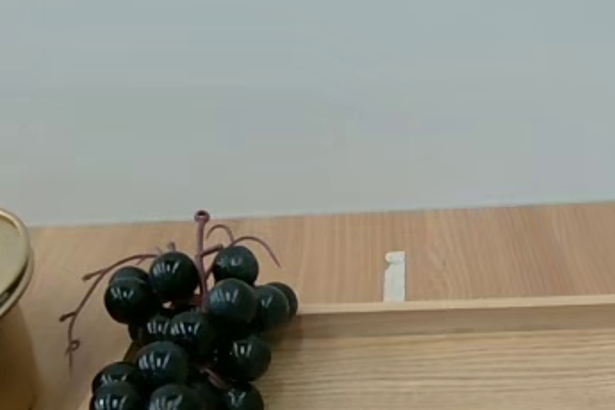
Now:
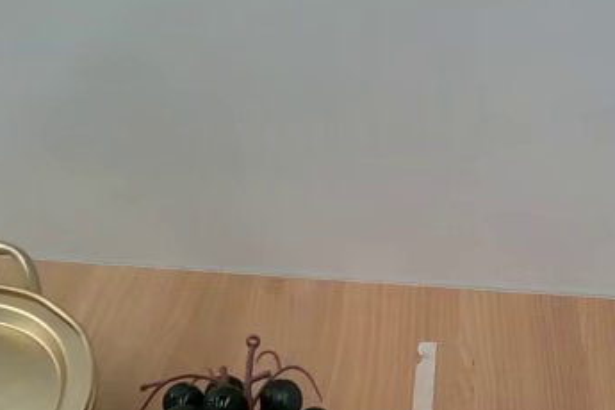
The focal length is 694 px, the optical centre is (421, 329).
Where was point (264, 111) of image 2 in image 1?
[203, 24]
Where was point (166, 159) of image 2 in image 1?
[109, 92]
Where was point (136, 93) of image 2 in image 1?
[71, 19]
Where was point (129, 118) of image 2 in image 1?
[66, 49]
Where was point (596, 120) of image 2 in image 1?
out of view
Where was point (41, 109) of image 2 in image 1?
out of view
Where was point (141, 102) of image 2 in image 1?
[78, 28]
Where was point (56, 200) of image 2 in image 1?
out of view
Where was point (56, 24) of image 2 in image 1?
out of view
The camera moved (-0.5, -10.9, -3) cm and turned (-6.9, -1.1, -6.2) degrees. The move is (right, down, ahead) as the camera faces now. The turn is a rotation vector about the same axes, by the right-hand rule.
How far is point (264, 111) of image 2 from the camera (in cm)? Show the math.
In image 1: (203, 24)
Lens distortion: small
Corrected for the turn = (203, 24) rotated by (6.9, 1.1, 6.2) degrees = (245, -103)
Disparity in y = -103 - 111 = -214 px
Pixels from centre = -103 - 329 = -432 px
Depth = (focal length * move down - pixels from centre * move ahead) / disparity = (694 * (-10.9) - (-432) * (-3)) / (-214) = (-7564.6 - 1296) / (-214) = -8860.6 / (-214) = 41.4 cm
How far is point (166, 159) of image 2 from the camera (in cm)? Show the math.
In image 1: (109, 92)
Lens distortion: small
Corrected for the turn = (109, 92) rotated by (6.9, 1.1, 6.2) degrees = (142, -37)
Disparity in y = -37 - 159 = -196 px
Pixels from centre = -37 - 329 = -366 px
Depth = (focal length * move down - pixels from centre * move ahead) / disparity = (694 * (-10.9) - (-366) * (-3)) / (-196) = (-7564.6 - 1098) / (-196) = -8662.6 / (-196) = 44.2 cm
